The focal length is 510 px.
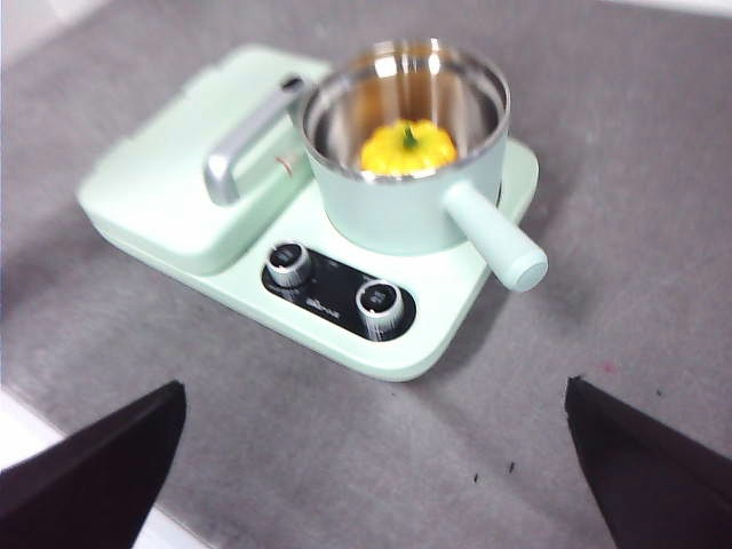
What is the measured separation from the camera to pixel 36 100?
0.725m

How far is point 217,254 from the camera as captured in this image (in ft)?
1.356

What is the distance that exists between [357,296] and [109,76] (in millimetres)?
599

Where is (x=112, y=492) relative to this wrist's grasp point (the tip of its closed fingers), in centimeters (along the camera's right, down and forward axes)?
(-4.9, 1.1, -2.8)

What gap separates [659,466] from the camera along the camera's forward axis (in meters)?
0.087

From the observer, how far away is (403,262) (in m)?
0.407

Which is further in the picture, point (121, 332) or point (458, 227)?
point (121, 332)

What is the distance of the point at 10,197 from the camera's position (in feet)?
1.978

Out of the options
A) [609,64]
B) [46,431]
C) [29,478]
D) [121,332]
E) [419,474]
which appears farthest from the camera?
[609,64]

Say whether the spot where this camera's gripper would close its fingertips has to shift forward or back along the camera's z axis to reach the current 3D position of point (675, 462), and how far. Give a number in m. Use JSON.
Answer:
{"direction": "back", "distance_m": 0.040}

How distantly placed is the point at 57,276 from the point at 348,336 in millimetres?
334

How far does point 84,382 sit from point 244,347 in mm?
138

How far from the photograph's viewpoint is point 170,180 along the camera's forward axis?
1.471 ft

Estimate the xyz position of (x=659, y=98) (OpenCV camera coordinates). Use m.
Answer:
(0.314, -0.193, 0.573)

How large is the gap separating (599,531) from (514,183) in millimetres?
268

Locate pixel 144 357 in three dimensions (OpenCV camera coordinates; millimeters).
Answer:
(-199, 73, 448)

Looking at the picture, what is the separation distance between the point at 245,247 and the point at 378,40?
428 mm

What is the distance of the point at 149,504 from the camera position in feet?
0.356

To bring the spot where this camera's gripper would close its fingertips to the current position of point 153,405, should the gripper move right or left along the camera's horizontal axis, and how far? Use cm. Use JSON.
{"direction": "left", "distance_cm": 4.7}

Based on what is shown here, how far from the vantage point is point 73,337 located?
47.0 centimetres

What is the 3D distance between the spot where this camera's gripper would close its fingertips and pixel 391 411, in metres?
0.280

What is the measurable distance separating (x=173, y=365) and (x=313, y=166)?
0.685 feet

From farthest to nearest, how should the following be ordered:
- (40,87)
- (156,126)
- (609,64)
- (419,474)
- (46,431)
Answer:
1. (40,87)
2. (609,64)
3. (156,126)
4. (46,431)
5. (419,474)

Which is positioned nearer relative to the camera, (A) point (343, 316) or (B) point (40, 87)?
(A) point (343, 316)

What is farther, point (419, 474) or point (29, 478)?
point (419, 474)

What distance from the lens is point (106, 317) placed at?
0.479 metres

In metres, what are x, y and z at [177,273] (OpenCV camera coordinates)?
(-0.167, 0.001, 0.437)
